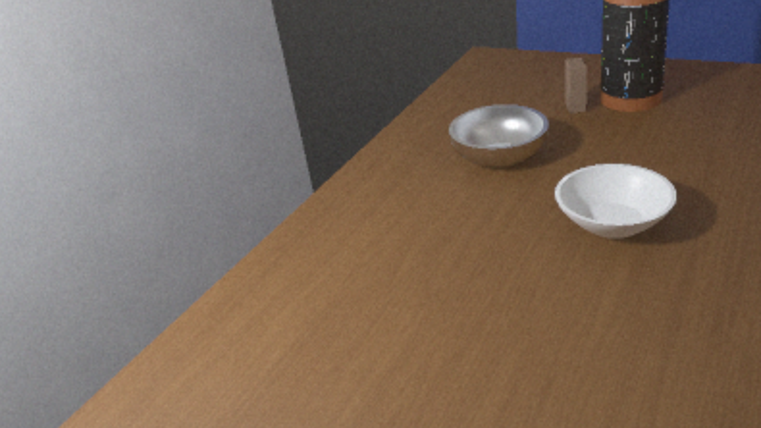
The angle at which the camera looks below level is 32 degrees.
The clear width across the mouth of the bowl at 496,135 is 0.091 m.
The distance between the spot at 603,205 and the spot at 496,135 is 0.170 m.
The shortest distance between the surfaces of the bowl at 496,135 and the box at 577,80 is 0.070 m.
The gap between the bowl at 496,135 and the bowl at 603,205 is 0.064 m.
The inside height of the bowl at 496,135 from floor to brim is 0.032 m.
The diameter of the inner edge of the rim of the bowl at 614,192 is 0.091 m.
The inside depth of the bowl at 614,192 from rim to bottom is 0.027 m.
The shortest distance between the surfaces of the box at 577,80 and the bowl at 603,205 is 0.174 m.
